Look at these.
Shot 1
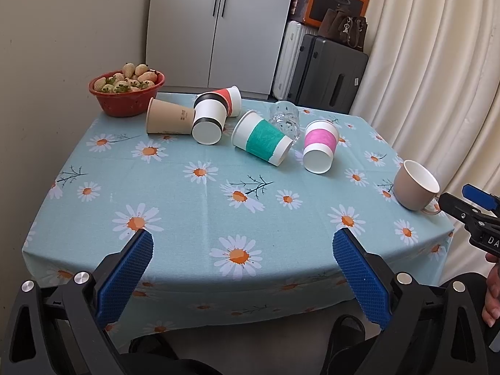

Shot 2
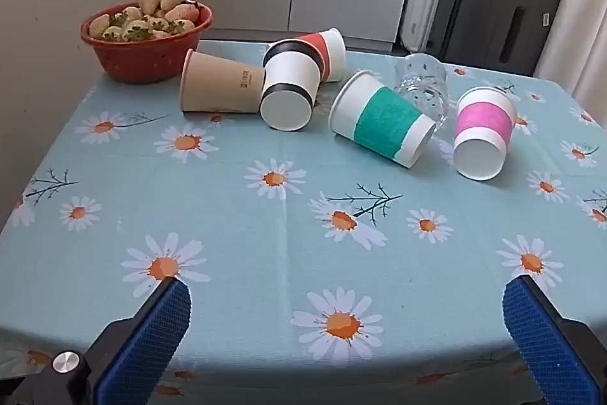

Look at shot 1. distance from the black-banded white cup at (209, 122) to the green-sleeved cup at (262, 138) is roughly 98 mm
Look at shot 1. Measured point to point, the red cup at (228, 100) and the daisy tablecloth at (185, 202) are 262 mm apart.
